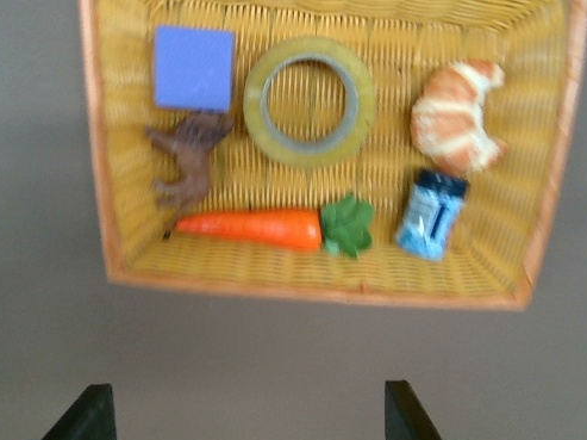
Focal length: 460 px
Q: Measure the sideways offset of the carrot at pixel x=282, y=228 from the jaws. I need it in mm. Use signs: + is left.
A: -15
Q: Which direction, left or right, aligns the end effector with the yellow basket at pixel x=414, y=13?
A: right
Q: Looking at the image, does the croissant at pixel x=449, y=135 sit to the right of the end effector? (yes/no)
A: Yes.
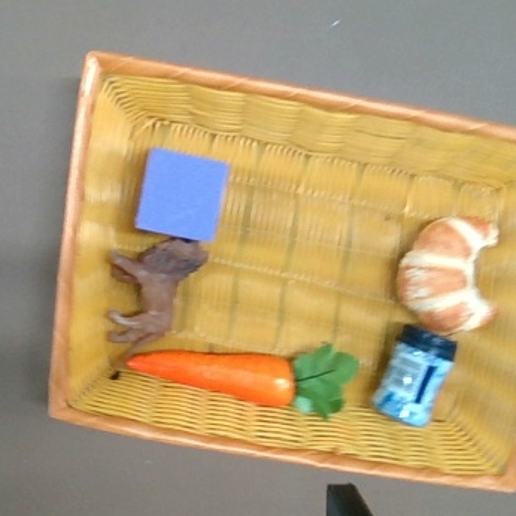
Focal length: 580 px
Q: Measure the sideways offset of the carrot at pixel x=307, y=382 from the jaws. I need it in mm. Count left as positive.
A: -107
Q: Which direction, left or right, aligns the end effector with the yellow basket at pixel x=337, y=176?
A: right
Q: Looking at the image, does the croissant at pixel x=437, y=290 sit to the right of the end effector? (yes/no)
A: Yes.
